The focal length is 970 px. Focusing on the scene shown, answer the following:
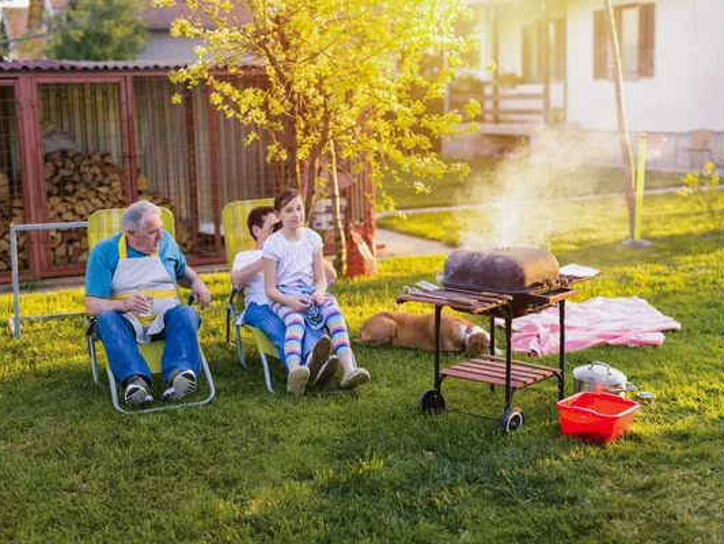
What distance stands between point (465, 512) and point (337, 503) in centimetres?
53

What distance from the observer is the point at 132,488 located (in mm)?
4216

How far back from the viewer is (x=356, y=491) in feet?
13.5

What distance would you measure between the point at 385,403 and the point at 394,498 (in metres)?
1.32

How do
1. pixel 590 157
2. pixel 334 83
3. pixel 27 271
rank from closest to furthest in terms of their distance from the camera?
1. pixel 334 83
2. pixel 27 271
3. pixel 590 157

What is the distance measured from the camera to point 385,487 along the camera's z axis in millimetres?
4109

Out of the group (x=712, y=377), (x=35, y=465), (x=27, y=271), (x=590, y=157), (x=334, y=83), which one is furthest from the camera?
(x=590, y=157)

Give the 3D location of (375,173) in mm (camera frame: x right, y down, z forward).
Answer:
(118, -855, 8453)

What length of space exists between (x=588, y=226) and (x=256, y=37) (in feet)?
18.2

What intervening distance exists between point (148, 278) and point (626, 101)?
14.6 meters

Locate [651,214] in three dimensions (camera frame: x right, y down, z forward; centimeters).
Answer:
(374, -75, 1258)

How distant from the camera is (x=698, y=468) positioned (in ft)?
13.8

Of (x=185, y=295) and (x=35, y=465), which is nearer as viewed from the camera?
(x=35, y=465)

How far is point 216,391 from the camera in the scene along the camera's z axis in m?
5.66

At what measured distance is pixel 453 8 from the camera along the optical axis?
306 inches

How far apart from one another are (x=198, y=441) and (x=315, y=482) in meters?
0.84

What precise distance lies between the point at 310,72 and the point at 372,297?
1.88m

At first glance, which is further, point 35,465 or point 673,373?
point 673,373

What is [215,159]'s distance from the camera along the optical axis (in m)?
10.1

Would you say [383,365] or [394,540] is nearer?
[394,540]

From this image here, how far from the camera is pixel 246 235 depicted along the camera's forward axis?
22.5 ft

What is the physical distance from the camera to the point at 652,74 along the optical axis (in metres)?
17.9

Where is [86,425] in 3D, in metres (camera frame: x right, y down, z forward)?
(-1.43, 0.79, 5.07)
